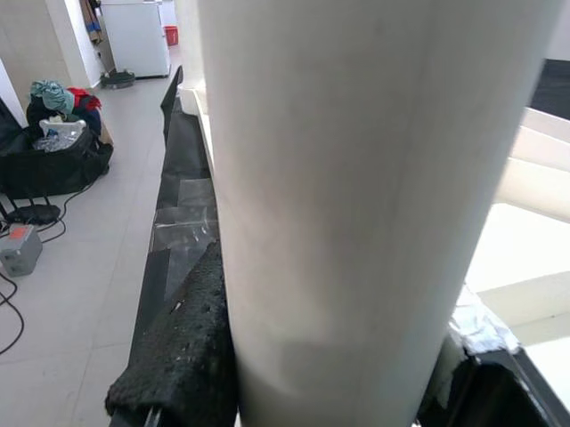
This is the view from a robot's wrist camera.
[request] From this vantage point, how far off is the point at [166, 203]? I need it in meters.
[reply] 0.316 meters
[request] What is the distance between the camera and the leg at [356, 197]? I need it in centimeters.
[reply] 5.1 centimeters
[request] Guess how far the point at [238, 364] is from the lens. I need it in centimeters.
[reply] 6.4 centimeters
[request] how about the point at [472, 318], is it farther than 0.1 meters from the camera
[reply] nope
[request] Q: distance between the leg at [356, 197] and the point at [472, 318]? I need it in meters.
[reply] 0.035 meters
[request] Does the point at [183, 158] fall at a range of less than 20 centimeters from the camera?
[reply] nope
